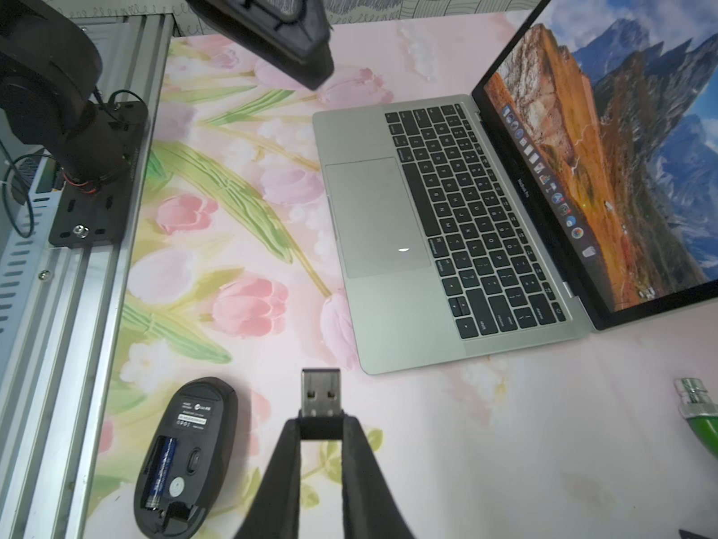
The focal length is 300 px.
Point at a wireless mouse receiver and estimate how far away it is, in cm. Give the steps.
Location: (321, 397)
Edges: (301, 392), (340, 392)
Size in pixels = 340 - 301 = 39 px
Actual size ≈ 1.2 cm
Distance from the camera = focal length × actual size / size in pixels = 300 × 1.2 / 39 = 9.2 cm
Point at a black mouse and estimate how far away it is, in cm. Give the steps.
Location: (185, 457)
Edges: (150, 447), (226, 473)
Size in pixels = √((226 - 150)² + (473 - 447)²) = 80 px
Actual size ≈ 6.0 cm
Distance from the camera = focal length × actual size / size in pixels = 300 × 6.0 / 80 = 22.5 cm
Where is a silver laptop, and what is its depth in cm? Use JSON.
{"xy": [381, 219], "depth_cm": 32.5}
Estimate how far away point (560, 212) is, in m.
0.298
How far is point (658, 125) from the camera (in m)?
0.233
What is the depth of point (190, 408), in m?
0.234
